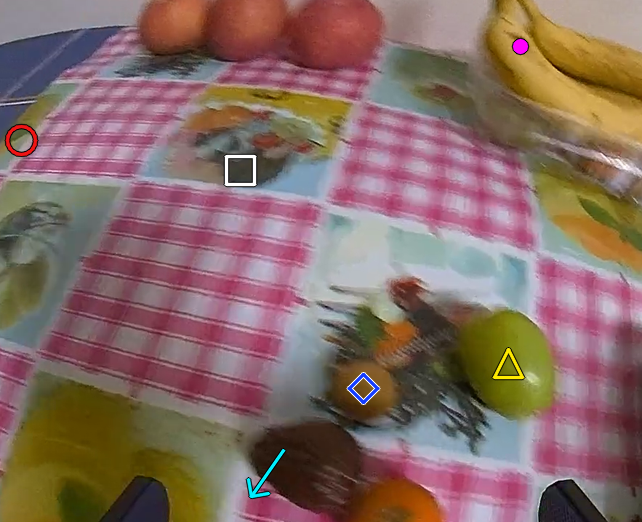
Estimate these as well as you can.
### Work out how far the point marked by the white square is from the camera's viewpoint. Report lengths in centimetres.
~27 centimeters

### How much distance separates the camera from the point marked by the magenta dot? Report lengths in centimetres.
~25 centimeters

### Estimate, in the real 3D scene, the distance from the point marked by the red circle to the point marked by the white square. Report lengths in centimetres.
~21 centimeters

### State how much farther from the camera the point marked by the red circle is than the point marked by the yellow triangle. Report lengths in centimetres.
~13 centimeters

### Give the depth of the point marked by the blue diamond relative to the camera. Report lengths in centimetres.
~17 centimeters

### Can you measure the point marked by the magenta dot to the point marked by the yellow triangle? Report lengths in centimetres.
~21 centimeters

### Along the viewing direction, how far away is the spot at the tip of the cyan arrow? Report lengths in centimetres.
~16 centimeters

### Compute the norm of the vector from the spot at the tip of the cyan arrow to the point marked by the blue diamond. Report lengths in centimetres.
~6 centimeters

